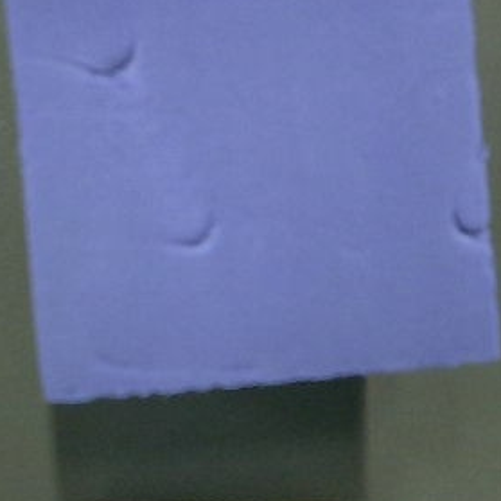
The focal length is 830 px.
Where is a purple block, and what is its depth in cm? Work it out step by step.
Pixel: (246, 153)
Edges: (22, 173), (481, 131)
Size in the image = sqrt((481 - 22)**2 + (173 - 131)**2) = 461 px
Real size ~ 6.0 cm
Depth = focal length * real size / size in the image = 830 * 6.0 / 461 = 10.8 cm
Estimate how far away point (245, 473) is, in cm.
17.1
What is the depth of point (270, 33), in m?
0.108
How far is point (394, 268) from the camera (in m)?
0.109
